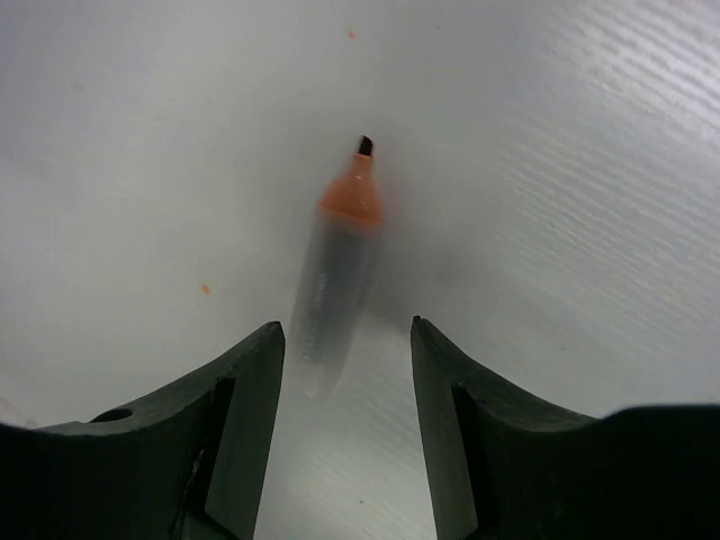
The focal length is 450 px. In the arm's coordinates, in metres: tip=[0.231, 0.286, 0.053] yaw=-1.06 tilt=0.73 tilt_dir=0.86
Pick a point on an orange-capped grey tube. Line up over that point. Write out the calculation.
Orange-capped grey tube: at (335, 282)
Where the gripper would land: (370, 308)
Gap right in the picture ~ -0.012 m
Gap up in the picture ~ 0.010 m
Picture right, in the arm's axes = (cos(yaw), sin(yaw)) = (cos(-1.06), sin(-1.06)) = (0.489, -0.872)
Picture up, in the arm's axes = (-sin(yaw), cos(yaw)) = (0.872, 0.489)
Move = gap right * picture right + gap up * picture up = -0.012 * (0.489, -0.872) + 0.010 * (0.872, 0.489) = (0.003, 0.015) m
Target = tip + move = (0.231, 0.286) + (0.003, 0.015) = (0.234, 0.301) m
Length of the move = sqrt(0.003**2 + 0.015**2) = 0.015 m
Lined up already (within 0.02 m)? 0.015 < 0.02, so yes
